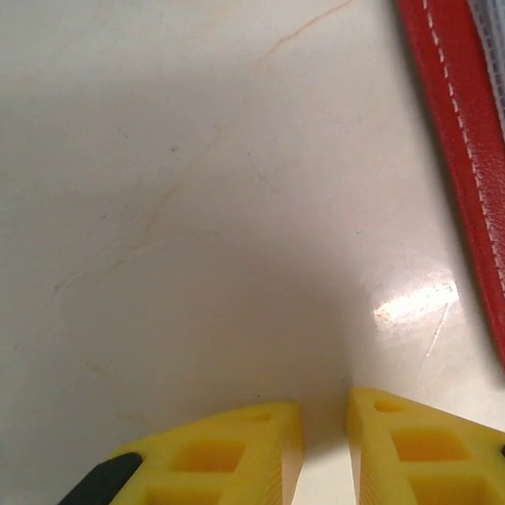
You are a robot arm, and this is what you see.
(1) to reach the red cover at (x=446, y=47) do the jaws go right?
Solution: Yes.
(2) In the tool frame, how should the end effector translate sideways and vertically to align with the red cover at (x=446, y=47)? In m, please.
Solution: It's 0.020 m right and 0.073 m up.
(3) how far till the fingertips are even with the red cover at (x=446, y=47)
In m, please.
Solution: Around 0.007 m forward.
